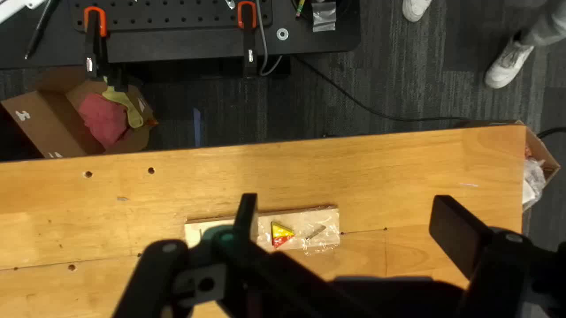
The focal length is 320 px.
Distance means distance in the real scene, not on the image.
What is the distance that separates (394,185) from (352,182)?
66 mm

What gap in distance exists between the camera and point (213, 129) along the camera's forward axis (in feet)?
4.071

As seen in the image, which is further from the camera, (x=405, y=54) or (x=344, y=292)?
(x=405, y=54)

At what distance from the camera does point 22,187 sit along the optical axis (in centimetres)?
41.8

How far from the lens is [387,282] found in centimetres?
9.6

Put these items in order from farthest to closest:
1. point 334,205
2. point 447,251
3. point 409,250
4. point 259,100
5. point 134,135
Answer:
point 259,100
point 134,135
point 409,250
point 334,205
point 447,251

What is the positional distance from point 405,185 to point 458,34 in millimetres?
1097

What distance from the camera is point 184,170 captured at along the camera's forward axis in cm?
44.2

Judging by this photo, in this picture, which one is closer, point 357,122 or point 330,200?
point 330,200

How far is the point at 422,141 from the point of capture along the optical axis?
1.570ft

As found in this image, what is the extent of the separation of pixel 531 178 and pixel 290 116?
780mm

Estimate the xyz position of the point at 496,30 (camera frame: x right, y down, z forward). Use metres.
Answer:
(0.854, -0.528, 1.308)

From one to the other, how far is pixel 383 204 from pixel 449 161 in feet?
0.389

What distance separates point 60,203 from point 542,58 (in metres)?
1.715

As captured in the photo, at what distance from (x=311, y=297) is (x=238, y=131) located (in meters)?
1.196

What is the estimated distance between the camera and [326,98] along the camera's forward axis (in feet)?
4.174

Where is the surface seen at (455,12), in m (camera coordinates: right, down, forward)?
(0.671, -0.587, 1.279)

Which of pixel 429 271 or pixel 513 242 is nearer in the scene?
pixel 513 242

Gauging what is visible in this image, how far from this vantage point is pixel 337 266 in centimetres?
49.3

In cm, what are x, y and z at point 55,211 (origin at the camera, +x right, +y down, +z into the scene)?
(-30.2, 6.7, 42.8)

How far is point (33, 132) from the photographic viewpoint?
911mm

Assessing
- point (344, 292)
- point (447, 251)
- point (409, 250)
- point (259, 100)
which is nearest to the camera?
point (344, 292)

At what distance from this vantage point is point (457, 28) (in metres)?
1.289
